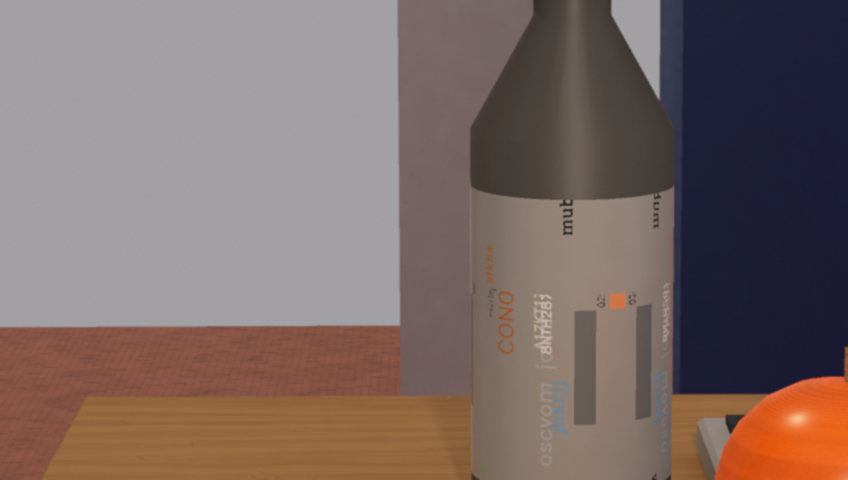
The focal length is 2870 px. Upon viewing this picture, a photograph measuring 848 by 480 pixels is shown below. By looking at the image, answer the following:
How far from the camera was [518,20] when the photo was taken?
427.3cm

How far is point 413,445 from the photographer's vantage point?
3.526 feet

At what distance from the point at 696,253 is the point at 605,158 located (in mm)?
3118

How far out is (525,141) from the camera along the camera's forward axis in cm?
93.0

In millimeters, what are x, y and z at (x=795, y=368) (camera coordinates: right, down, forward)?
(525, 182, 4056)

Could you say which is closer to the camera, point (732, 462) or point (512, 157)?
point (732, 462)

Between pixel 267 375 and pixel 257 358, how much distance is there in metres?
0.142

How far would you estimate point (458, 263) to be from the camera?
14.231ft

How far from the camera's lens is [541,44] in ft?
3.084

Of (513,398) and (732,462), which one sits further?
(513,398)

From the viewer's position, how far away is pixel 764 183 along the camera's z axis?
4010mm

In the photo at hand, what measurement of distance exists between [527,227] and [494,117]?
3.9cm

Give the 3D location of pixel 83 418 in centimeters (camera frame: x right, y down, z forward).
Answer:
(-13.3, 7.0, 112.0)

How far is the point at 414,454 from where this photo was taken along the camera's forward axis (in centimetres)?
106.1

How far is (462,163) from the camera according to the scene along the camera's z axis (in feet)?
14.144

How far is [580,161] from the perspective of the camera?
36.47 inches

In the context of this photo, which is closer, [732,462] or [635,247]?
[732,462]

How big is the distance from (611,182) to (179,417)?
26.2 centimetres

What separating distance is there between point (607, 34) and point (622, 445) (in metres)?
0.136

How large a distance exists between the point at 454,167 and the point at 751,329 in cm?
54.7

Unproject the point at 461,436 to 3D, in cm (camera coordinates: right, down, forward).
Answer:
(1.4, 7.5, 108.8)
